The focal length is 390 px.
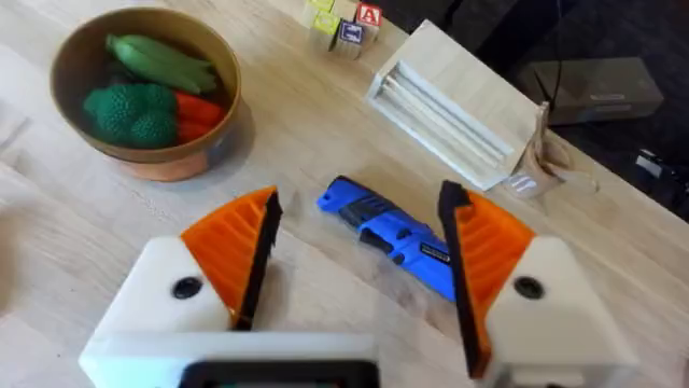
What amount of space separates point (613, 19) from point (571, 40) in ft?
1.340

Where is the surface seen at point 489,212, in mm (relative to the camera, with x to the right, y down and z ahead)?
(56, 10, 156)

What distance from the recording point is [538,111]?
1.475ft

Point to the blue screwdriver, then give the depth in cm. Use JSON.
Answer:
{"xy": [393, 234], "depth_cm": 40.8}

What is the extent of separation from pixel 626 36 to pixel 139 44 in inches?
98.66

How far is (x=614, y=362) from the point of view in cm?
9.6

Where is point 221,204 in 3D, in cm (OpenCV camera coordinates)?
(-13.7, 1.7, 42.1)

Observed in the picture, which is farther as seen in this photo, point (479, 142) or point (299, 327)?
point (479, 142)

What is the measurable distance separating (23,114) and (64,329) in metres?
0.229

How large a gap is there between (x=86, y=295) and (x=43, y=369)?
2.49 inches

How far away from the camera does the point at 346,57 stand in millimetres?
540

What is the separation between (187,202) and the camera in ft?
1.357

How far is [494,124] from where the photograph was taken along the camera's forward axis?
48.4cm

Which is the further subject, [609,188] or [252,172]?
[609,188]

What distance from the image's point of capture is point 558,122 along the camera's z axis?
63.04 inches

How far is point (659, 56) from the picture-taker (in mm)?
2099

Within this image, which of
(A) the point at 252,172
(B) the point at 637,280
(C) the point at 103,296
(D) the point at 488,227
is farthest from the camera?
(B) the point at 637,280

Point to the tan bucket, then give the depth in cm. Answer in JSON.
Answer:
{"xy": [162, 162], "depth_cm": 32.9}

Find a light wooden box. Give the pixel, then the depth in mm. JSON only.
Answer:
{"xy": [452, 102], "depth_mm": 482}

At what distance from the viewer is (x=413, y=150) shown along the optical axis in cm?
50.7
